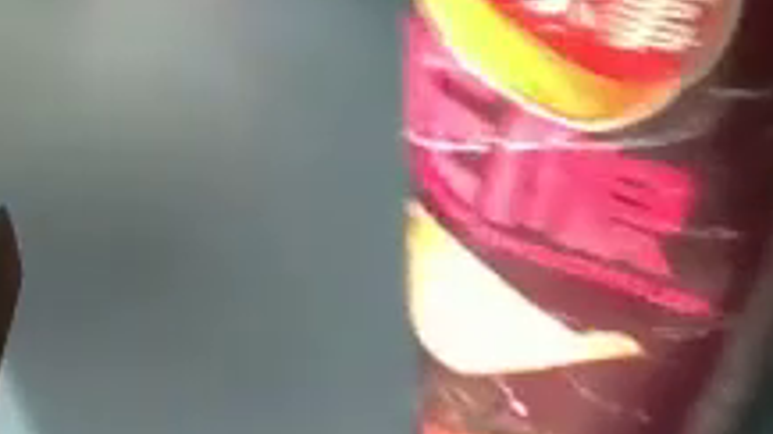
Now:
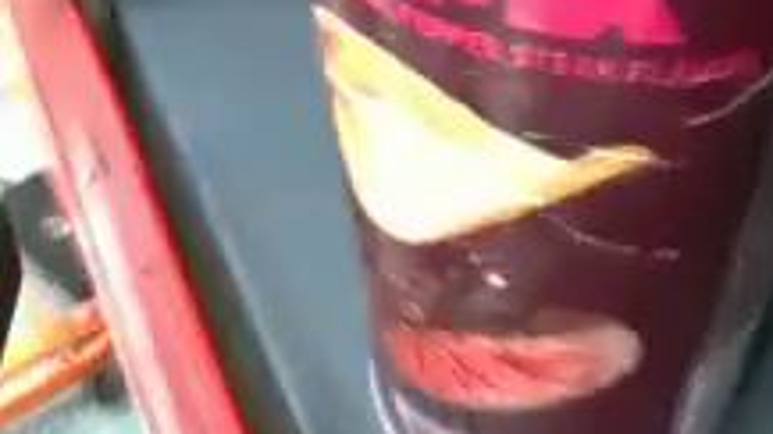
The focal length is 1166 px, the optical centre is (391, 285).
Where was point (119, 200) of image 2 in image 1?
out of view
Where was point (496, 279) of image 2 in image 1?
moved
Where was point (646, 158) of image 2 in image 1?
moved
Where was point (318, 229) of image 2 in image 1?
out of view
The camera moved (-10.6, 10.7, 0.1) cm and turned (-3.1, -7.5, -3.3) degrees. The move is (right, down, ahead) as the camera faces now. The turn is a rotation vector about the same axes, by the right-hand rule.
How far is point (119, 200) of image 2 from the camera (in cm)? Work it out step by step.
Match in image 1: out of view, so can't triangulate
Estimated depth ≈ 26.0 cm
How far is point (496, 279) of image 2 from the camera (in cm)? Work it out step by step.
Match in image 1: it moved, so can't triangulate
Estimated depth ≈ 14.9 cm
